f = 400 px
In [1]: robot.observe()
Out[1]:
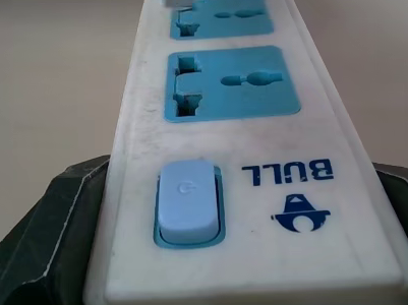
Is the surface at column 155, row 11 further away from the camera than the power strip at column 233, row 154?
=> yes
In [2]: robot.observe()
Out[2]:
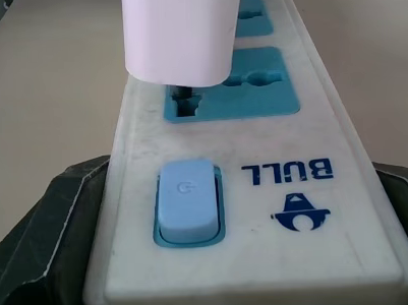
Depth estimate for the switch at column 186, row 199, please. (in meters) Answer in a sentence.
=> It's about 0.072 meters away.
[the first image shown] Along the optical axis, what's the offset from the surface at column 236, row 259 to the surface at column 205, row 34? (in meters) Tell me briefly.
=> Roughly 0.053 meters.
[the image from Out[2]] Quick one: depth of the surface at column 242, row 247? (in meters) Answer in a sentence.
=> It's about 0.068 meters away.
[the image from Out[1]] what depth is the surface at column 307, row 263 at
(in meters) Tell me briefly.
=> Looks like 0.066 meters.
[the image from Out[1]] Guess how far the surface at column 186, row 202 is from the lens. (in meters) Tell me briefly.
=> Looks like 0.070 meters.
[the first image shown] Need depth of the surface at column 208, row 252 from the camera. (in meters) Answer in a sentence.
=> The depth is 0.068 meters.
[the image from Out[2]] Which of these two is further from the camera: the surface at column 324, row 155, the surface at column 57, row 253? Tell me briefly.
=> the surface at column 324, row 155
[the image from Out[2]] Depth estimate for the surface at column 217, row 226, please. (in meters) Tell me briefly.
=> About 0.070 meters from the camera.
